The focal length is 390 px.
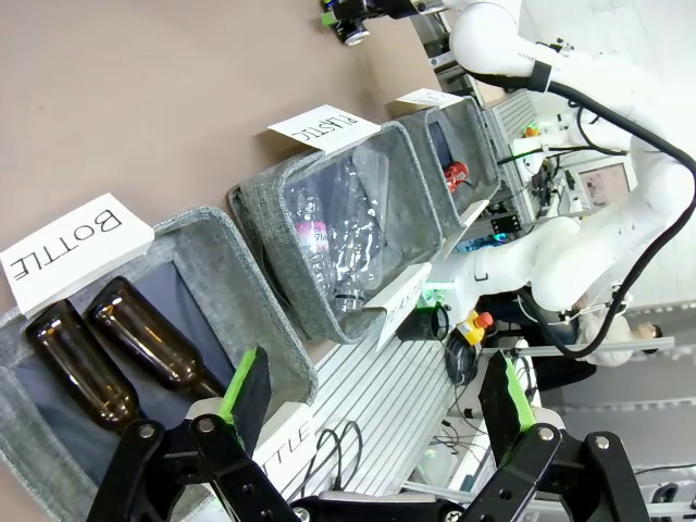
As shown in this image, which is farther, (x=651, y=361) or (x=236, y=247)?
(x=651, y=361)

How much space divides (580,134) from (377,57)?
127.6cm

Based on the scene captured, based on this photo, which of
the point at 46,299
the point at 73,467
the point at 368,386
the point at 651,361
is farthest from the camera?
the point at 651,361

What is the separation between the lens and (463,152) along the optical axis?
88.2 cm

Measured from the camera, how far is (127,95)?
0.370 metres

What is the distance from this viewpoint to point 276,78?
0.535 meters

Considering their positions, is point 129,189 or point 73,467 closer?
point 73,467

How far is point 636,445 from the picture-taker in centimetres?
207.0

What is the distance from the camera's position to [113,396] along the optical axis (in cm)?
29.4

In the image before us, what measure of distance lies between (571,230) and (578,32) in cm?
257.4

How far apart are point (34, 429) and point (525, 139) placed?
204.2 cm

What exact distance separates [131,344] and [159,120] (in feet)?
0.834

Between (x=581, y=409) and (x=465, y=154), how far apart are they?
8.697ft

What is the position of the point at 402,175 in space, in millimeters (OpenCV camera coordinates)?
(88, -146, 617)

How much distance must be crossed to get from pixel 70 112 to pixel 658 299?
393.4 cm

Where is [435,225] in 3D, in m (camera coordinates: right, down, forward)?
(0.142, -0.067, 0.627)

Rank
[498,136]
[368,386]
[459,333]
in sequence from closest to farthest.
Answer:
[368,386] < [459,333] < [498,136]

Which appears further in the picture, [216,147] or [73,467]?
[216,147]

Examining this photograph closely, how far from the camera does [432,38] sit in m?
2.256

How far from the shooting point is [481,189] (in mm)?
877

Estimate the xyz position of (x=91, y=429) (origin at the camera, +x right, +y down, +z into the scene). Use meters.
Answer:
(-0.247, 0.157, 0.302)

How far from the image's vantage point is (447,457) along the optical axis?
3.119 feet

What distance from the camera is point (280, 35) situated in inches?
21.52
